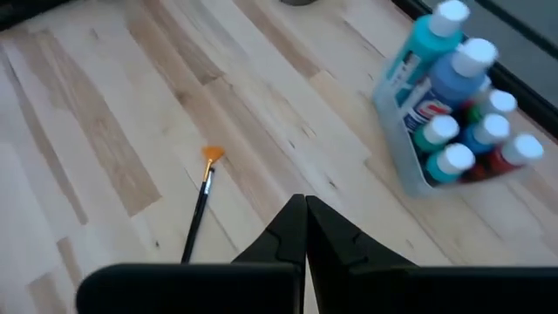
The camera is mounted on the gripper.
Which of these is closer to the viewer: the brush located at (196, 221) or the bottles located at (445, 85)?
bottles
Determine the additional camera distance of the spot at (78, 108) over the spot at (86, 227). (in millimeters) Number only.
61
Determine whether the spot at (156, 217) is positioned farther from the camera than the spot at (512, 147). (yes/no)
yes
